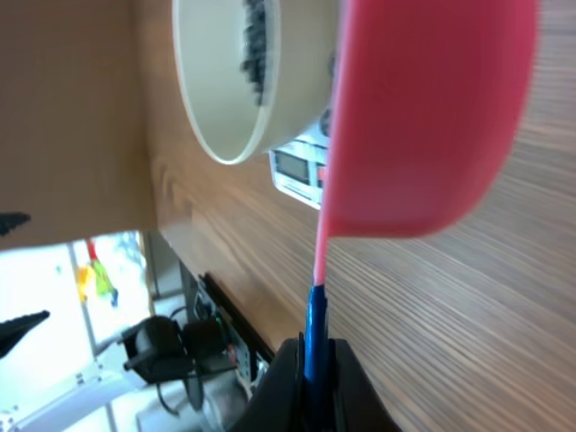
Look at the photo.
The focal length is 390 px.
- Which is farther out, point (x=67, y=337) or point (x=399, y=306)?
- point (x=67, y=337)
- Who's closer to the camera, point (x=396, y=411) or point (x=23, y=275)?
- point (x=396, y=411)
- I need to know which is nearer the camera, point (x=433, y=396) or point (x=35, y=65).
- point (x=433, y=396)
- Can you tell if point (x=141, y=311) is more than 100 cm away from the camera? Write 1 for yes and 0 for no.
- 1
- If you stretched a string from point (x=67, y=337) straight to point (x=396, y=411), how long would it be? Round it.
- roughly 269 cm
- How far from point (x=35, y=65) is point (x=141, y=311)? Round it.
- roughly 186 cm
